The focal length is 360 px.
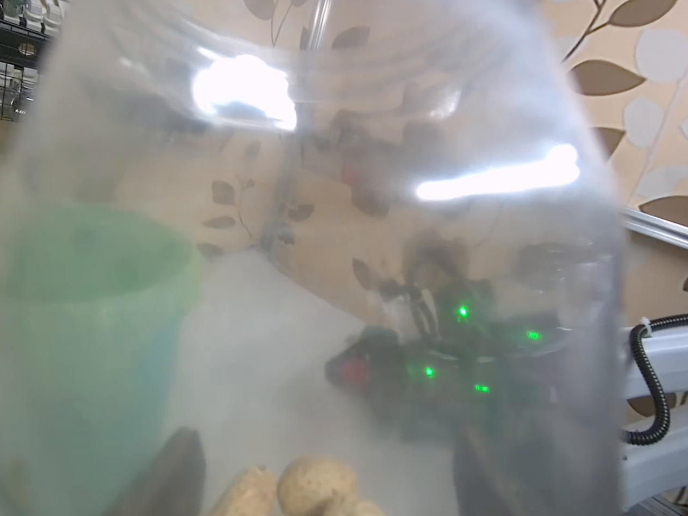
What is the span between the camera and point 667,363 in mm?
379

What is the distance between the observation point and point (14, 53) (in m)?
0.336

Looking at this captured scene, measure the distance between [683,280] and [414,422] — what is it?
58.9 cm

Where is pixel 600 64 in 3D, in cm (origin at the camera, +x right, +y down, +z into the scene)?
(43.4, -31.0, 61.9)

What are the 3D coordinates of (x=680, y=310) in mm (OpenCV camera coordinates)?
(551, 80, 620)

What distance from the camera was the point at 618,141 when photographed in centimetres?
62.2

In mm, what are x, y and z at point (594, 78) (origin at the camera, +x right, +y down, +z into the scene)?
(429, -291, 626)

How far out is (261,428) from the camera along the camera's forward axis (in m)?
0.252

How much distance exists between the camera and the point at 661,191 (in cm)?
60.2

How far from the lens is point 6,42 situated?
0.327 meters

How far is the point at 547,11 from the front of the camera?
640mm

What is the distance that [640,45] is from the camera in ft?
1.931

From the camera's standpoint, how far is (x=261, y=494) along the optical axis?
18.6 cm
